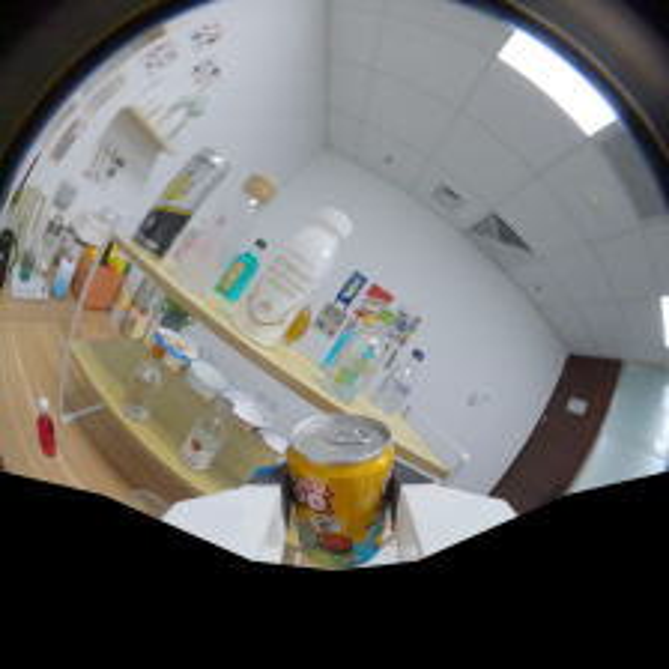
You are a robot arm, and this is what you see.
Q: The air vent at pixel [500, 231] farther than the small blue-labelled bottle at pixel [240, 273] by?
1. 0.831 metres
2. 1.333 metres
A: 2
Q: What distance separates the small blue-labelled bottle at pixel [240, 273] from the white bottle at pixel [303, 270]?
1. 0.154 metres
2. 0.273 metres
A: 1
Q: How much is the distance from the cork-coloured cap at pixel [261, 186] to the air vent at pixel [500, 231]?
1. 4.336 metres
2. 2.136 metres
A: 2
Q: What is the depth value of the white bottle at pixel [303, 270]?
1. 0.228 metres
2. 0.120 metres
3. 0.433 metres
A: 1
Q: Taking depth into account, what's the distance between point [548, 416] and point [159, 350]?
1. 3.286 metres
2. 2.205 metres
A: 1
